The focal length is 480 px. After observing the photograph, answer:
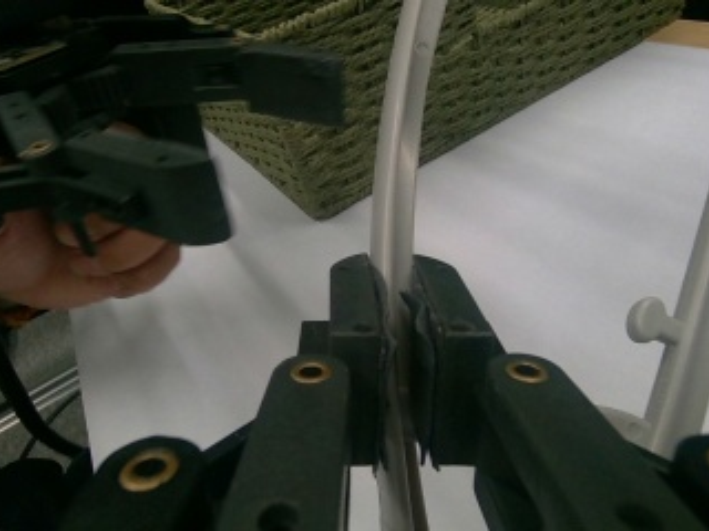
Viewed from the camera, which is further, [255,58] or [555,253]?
[555,253]

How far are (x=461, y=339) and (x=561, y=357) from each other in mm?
157

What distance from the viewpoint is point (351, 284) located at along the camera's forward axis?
0.083 meters

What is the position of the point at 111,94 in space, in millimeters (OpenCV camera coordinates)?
(-86, -61, 168)

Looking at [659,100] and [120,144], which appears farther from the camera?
[659,100]

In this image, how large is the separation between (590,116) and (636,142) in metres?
0.045

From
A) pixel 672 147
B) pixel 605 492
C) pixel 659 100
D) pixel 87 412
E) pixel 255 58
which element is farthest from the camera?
pixel 659 100

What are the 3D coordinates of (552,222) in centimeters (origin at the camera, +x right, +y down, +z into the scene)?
(11.1, -2.4, 27.1)

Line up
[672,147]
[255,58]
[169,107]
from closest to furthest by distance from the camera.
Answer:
[255,58] < [169,107] < [672,147]

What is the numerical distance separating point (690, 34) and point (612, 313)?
0.325 metres

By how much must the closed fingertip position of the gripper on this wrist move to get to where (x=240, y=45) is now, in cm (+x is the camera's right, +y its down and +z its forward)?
(-4.6, -8.2, 5.1)

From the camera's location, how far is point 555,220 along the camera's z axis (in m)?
0.272

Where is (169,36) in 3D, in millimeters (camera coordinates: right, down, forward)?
(-70, -87, 179)

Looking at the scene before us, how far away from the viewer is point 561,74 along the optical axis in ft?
1.222

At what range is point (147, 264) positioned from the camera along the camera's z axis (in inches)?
7.53

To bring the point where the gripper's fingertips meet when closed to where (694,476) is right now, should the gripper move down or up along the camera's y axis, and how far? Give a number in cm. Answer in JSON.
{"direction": "down", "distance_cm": 1.7}

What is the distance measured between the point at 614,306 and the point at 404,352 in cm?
17.5

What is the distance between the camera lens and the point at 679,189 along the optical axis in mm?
268

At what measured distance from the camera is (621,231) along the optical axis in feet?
0.835

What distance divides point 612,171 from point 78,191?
0.941ft

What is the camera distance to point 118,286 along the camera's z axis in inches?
7.71

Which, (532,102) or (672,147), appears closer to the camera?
(672,147)

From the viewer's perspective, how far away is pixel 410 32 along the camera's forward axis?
93 millimetres

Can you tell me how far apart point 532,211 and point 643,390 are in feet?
0.403

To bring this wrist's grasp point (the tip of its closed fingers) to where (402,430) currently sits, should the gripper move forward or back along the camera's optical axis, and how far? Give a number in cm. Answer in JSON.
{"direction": "back", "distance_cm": 2.8}

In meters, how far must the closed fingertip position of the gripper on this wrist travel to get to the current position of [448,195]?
0.212

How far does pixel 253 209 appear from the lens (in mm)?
352
